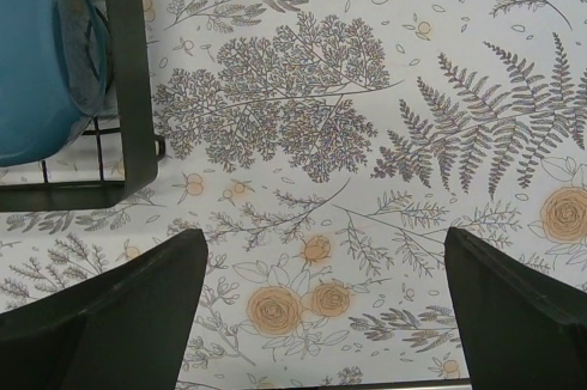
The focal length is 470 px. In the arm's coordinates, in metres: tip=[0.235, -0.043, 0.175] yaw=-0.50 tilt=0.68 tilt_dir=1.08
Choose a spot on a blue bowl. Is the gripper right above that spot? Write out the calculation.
Blue bowl: pixel (25, 35)
Spot straight below the gripper: (329, 158)
Gap right in the image ≈ -0.129 m
Gap up in the image ≈ 0.069 m
Image right, in the arm's axes = (cos(yaw), sin(yaw)) = (cos(-0.50), sin(-0.50)) = (0.878, -0.479)
Image up, in the arm's axes = (-sin(yaw), cos(yaw)) = (0.479, 0.878)
Move = gap right × image right + gap up × image up = -0.129 × (0.878, -0.479) + 0.069 × (0.479, 0.878) = (-0.080, 0.122) m
Target = tip + move = (0.235, -0.043) + (-0.080, 0.122) = (0.155, 0.079) m
Distance to move = √((-0.080)² + 0.122²) = 0.146 m
Lined up (within 0.02 m)? 0.146 ≥ 0.02, so no
